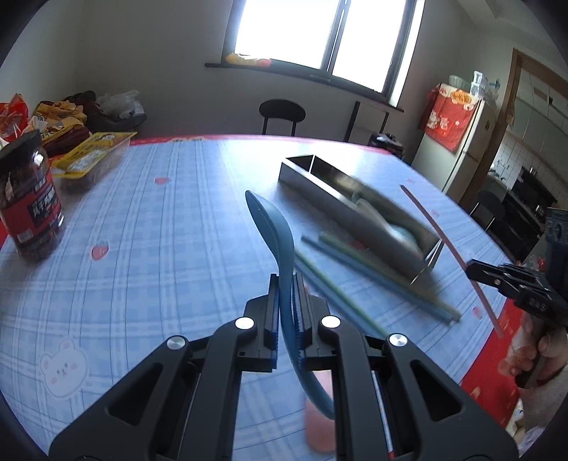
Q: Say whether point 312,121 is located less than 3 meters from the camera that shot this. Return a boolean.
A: True
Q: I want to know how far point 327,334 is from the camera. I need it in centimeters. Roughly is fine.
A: 7 centimeters
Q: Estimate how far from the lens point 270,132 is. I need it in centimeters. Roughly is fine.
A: 123 centimeters
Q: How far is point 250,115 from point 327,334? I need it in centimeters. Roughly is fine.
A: 129 centimeters
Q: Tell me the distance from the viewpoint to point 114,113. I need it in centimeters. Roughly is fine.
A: 63 centimeters
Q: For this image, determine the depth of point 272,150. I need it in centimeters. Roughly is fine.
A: 48 centimeters
